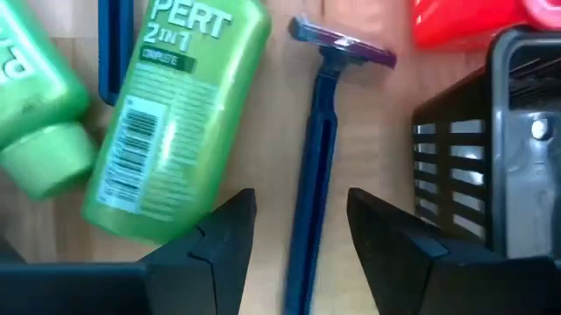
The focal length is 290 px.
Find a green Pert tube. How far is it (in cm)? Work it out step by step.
Pixel: (152, 189)
Opposite edges: (120, 95), (235, 133)
Size in pixels = sqrt((235 - 120)**2 + (133 - 95)**2) = 121 px
Physical size ~ 3.0 cm
Depth = focal length * physical size / size in pixels = 290 * 3.0 / 121 = 7.2 cm
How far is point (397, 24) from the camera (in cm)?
10.5
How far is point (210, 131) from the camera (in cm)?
7.5
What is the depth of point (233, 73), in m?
0.075
